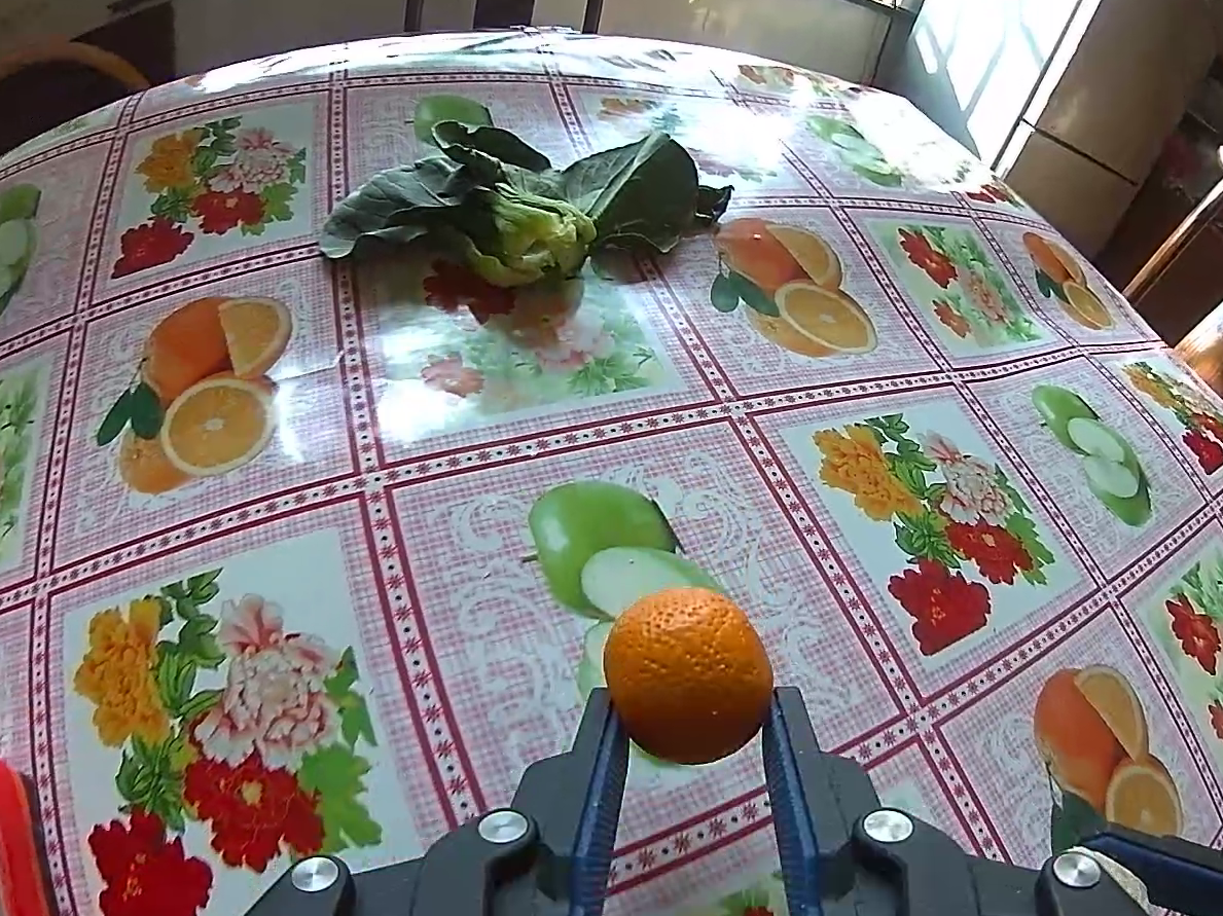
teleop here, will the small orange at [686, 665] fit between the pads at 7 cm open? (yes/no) yes
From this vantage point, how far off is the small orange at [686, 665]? 10.5 cm
